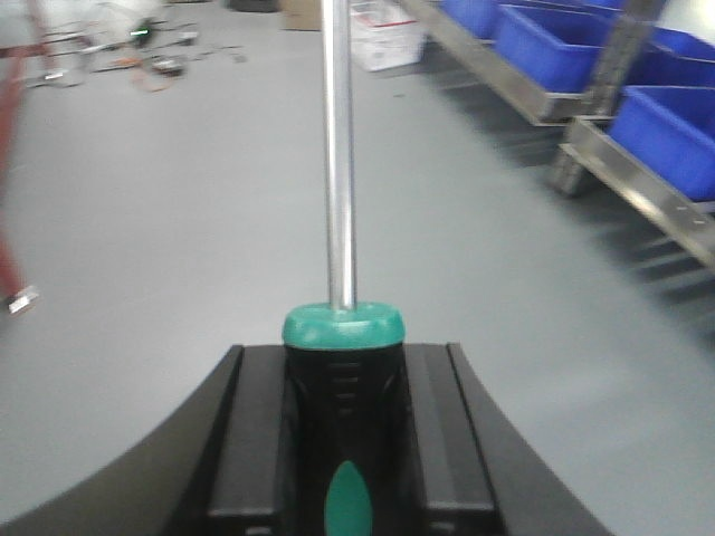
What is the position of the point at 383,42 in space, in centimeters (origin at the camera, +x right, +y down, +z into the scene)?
(18.0, -96.2, 266.5)

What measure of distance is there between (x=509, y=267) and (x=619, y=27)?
772 millimetres

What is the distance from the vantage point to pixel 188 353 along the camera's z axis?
4.602 ft

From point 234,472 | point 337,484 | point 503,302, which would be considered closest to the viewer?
point 234,472

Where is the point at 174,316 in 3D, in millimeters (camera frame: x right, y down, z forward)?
(-462, 200, 1488)

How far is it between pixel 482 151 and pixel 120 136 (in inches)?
56.03

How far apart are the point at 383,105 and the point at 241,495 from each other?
2.491m

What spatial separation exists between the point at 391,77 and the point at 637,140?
1390mm

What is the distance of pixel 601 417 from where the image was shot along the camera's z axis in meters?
1.366

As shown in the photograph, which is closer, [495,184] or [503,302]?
[503,302]

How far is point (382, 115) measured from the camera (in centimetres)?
240.3

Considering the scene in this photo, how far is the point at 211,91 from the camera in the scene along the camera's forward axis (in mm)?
2453

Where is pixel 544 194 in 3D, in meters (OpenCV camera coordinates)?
(0.732, -0.176, 2.047)

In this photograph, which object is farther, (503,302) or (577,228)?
(577,228)

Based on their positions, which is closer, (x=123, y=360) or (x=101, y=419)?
(x=101, y=419)

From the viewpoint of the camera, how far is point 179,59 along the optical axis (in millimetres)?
2650

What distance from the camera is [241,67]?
8.704 ft

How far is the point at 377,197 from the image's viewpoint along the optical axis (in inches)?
77.17

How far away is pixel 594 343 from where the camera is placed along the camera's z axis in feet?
5.050

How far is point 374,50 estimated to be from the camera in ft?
8.764

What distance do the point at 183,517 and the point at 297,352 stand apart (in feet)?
0.129

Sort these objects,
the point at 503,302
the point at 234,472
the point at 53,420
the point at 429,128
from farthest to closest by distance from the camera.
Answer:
the point at 429,128
the point at 503,302
the point at 53,420
the point at 234,472

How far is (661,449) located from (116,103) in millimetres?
2239
